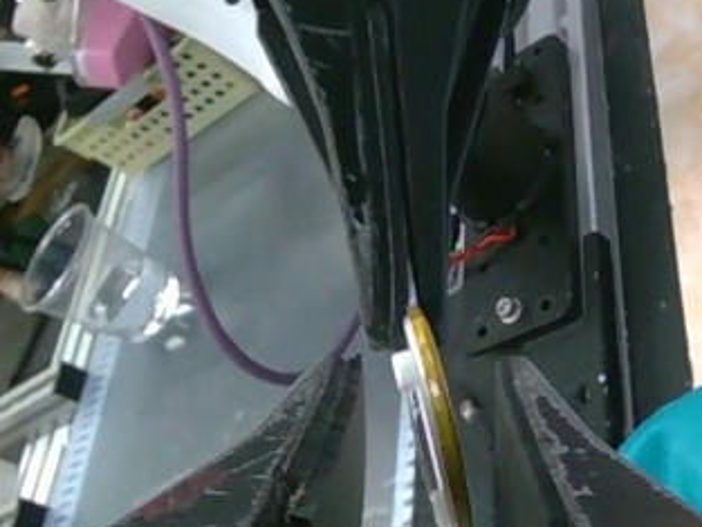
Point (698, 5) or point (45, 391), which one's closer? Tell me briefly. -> The nearer to the camera, of point (45, 391) and point (698, 5), is point (698, 5).
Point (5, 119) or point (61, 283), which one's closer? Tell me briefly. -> The nearer to the camera, of point (61, 283) and point (5, 119), is point (61, 283).
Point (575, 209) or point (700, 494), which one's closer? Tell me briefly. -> The nearer to the camera, of point (700, 494) and point (575, 209), is point (700, 494).
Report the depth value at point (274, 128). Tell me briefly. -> The range from the camera to point (274, 128) is 0.800 m.
